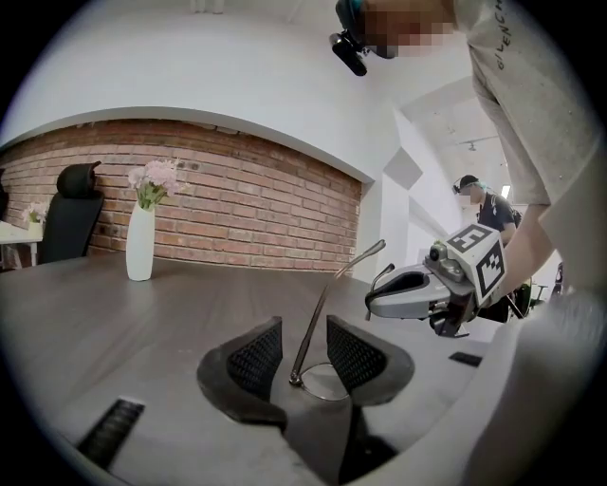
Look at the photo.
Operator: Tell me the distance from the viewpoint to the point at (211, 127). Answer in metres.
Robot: 0.54 m.
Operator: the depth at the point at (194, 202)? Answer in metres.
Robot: 0.55 m.
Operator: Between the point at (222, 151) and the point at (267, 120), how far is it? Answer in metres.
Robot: 0.28 m.
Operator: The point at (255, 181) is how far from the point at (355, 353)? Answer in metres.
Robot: 0.78 m.
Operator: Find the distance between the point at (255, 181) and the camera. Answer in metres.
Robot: 0.69 m.
